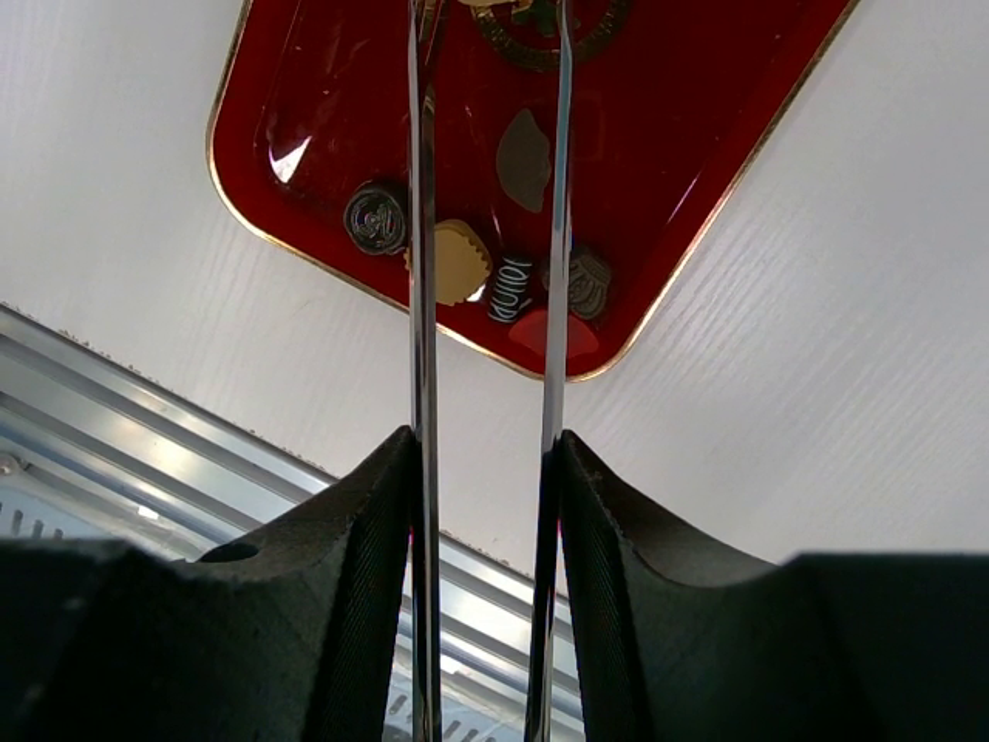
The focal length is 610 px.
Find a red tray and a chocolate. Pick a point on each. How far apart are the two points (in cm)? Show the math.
Red tray: at (682, 93), depth ≈ 20.2 cm
Chocolate: at (376, 223), depth ≈ 21.5 cm
Gap across the image ≈ 11.3 cm
Depth gap = 21.5 - 20.2 = 1.3 cm
Straight-line distance = sqrt(gap across the image^2 + depth gap^2) = sqrt(11.3^2 + 1.3^2) = 11.4 cm
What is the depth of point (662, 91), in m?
0.203
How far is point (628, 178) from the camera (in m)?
0.214
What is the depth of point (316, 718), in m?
0.068
